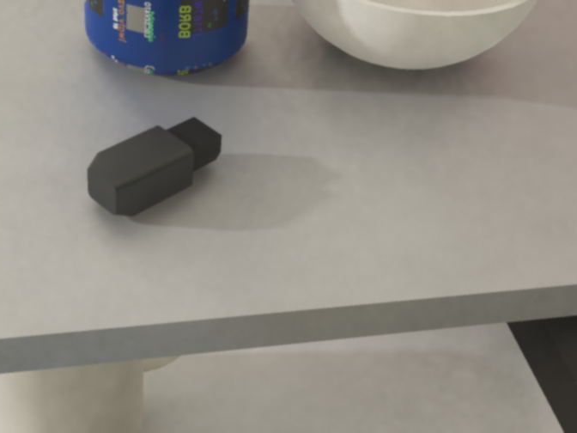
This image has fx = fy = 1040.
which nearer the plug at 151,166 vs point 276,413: The plug at 151,166.
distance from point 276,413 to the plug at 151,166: 27 cm.
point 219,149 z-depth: 38 cm.
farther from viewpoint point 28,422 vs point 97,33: Point 28,422.
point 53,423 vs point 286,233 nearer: Point 286,233.
